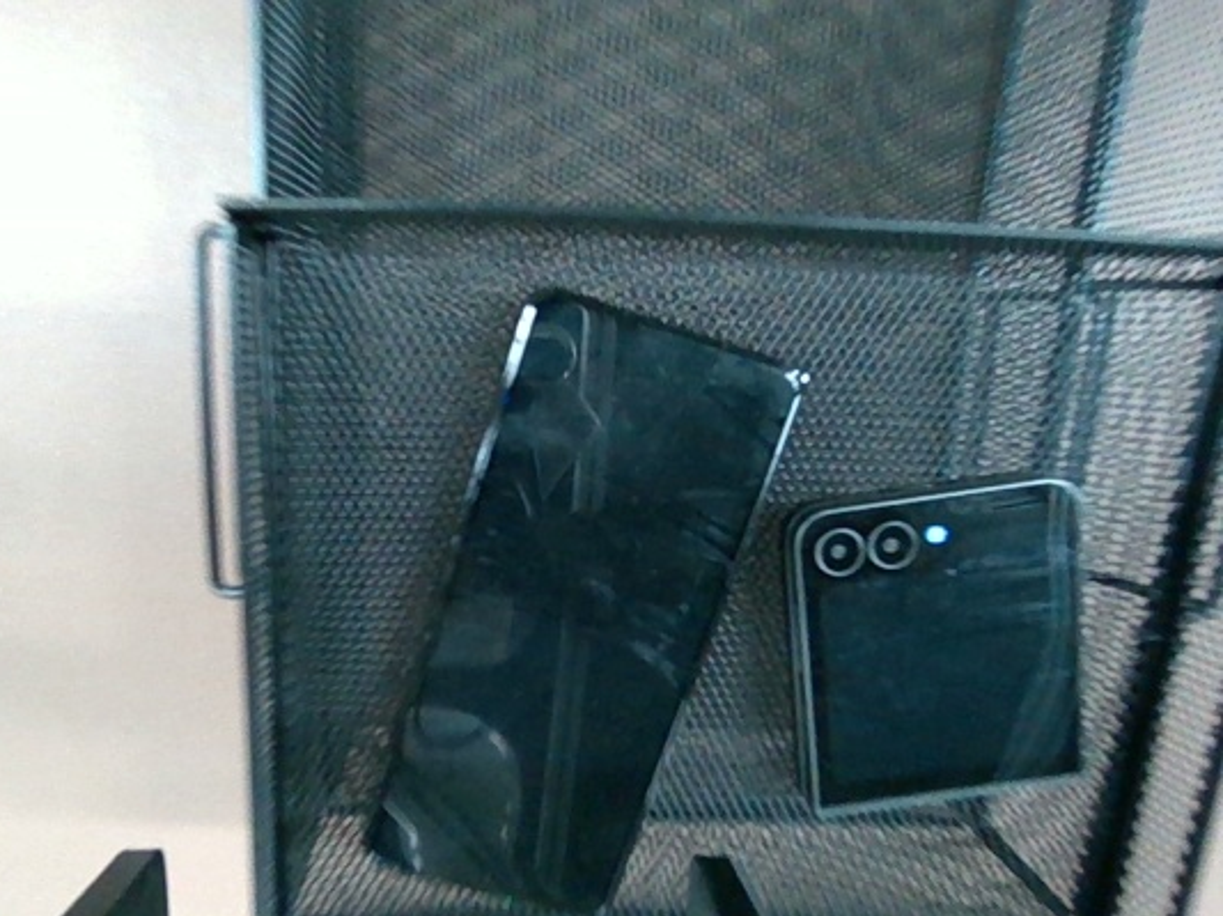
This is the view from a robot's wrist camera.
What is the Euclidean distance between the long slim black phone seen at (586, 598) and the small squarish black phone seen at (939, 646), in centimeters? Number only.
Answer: 9.1
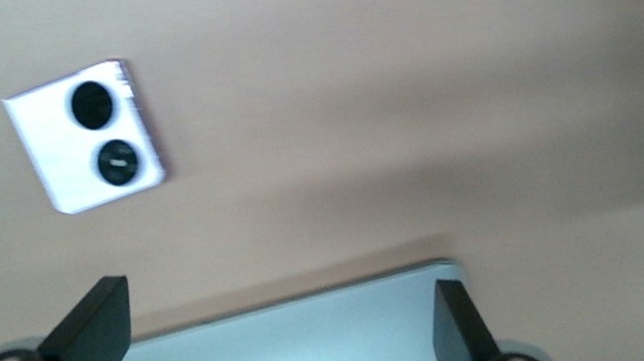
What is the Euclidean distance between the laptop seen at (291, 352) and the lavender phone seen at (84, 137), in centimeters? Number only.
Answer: 20.8
